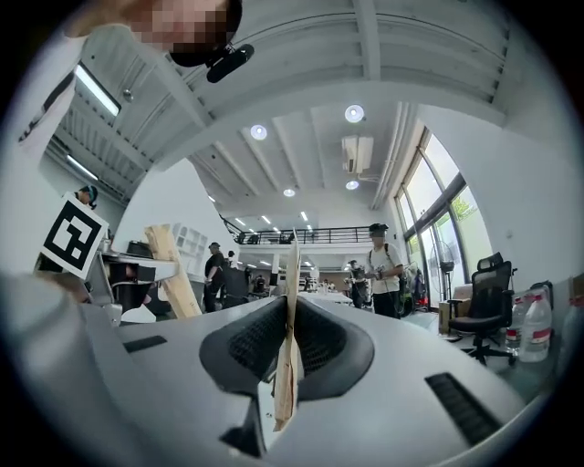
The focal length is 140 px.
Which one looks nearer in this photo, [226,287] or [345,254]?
[226,287]

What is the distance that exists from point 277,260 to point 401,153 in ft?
20.71

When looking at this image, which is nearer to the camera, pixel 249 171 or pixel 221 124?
pixel 221 124

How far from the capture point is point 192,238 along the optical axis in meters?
3.12

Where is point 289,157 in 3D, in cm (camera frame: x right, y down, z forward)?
(-13.5, -299.9, 522.9)

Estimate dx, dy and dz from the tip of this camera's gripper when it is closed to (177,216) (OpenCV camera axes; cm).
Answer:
(-272.2, -38.7, 258.3)

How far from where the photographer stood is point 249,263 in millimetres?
7652

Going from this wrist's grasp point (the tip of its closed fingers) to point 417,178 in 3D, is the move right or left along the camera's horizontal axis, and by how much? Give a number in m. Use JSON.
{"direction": "right", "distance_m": 3.841}

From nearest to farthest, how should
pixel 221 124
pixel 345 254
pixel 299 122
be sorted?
pixel 221 124, pixel 299 122, pixel 345 254

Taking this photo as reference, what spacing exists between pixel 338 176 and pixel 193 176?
5544mm

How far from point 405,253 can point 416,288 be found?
5.206 feet

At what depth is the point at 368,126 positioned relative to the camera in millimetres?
3527

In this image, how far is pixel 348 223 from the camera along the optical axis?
5930mm

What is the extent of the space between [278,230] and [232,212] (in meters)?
3.02

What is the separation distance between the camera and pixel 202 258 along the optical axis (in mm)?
3359

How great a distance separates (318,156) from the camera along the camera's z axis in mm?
5219

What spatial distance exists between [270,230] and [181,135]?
6.52 meters

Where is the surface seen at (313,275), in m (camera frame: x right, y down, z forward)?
(0.297, 0.644, 1.937)

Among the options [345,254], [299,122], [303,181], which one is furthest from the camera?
[303,181]

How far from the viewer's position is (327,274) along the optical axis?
635.8cm

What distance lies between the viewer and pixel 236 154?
17.457ft

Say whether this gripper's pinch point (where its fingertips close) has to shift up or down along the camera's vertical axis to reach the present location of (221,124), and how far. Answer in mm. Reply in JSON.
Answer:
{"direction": "up", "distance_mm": 1215}

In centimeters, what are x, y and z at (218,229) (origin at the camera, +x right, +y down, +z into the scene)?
(-243.2, -4.5, 418.0)

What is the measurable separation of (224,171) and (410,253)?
847.1 centimetres

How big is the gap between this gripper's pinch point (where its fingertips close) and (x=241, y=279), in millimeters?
1989

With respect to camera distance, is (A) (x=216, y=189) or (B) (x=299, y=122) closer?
(B) (x=299, y=122)

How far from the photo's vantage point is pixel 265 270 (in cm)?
713.8
